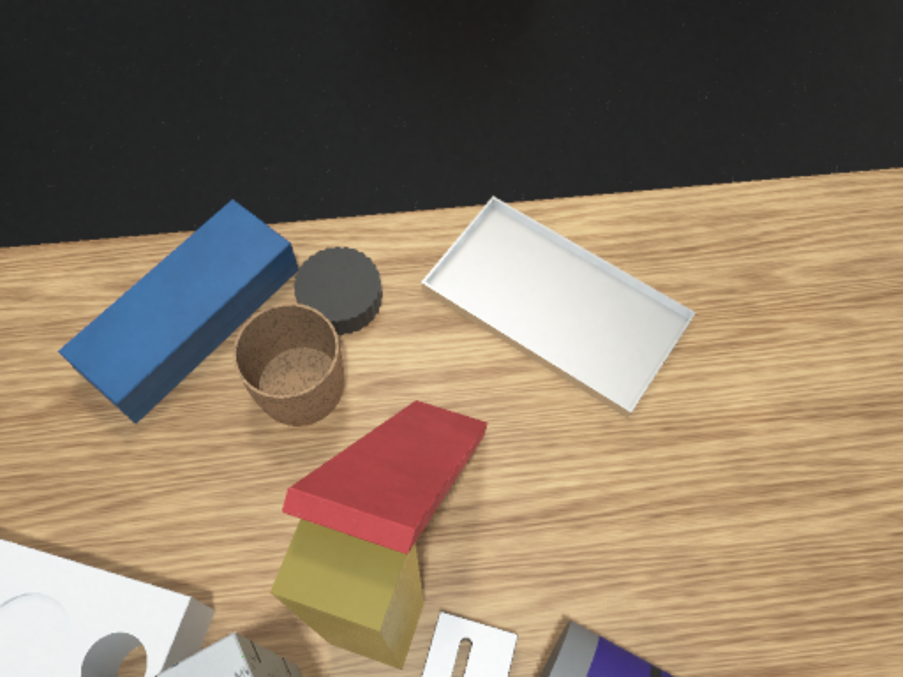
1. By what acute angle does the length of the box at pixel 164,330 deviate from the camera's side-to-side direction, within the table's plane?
approximately 51 degrees
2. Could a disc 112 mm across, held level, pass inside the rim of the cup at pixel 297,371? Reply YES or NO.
NO
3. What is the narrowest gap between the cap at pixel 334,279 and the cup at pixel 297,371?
approximately 10 mm
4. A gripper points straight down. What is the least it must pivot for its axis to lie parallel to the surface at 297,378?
approximately 90 degrees
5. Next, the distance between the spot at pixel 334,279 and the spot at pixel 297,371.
approximately 62 mm
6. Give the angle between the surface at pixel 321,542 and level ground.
approximately 0 degrees
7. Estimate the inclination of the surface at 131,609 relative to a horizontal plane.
approximately 0 degrees
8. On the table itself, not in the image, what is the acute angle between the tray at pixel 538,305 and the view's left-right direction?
approximately 35 degrees
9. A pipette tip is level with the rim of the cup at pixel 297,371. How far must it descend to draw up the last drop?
approximately 50 mm
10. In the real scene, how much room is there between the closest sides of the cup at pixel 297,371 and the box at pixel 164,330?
approximately 29 mm
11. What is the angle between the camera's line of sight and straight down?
approximately 26 degrees
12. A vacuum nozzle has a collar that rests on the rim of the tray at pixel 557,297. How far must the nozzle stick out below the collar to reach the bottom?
approximately 8 mm
